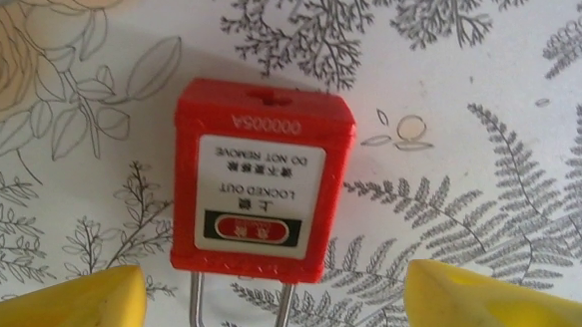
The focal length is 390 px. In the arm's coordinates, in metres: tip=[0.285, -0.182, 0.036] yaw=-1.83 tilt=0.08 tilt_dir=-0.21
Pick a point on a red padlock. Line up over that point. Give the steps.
Red padlock: at (263, 180)
Spot straight below the gripper: (275, 272)
Gap right in the image ~ -0.003 m
Gap up in the image ~ 0.026 m
Image right, in the arm's axes = (cos(yaw), sin(yaw)) = (cos(-1.83), sin(-1.83)) = (-0.256, -0.967)
Image up, in the arm's axes = (-sin(yaw), cos(yaw)) = (0.967, -0.256)
Move = gap right * image right + gap up * image up = -0.003 * (-0.256, -0.967) + 0.026 * (0.967, -0.256) = (0.026, -0.004) m
Goal = tip + move = (0.285, -0.182) + (0.026, -0.004) = (0.311, -0.186) m
Length of the move = sqrt(0.026**2 + (-0.004)**2) = 0.026 m
Already lined up (within 0.02 m)? 0.026 >= 0.02, so no
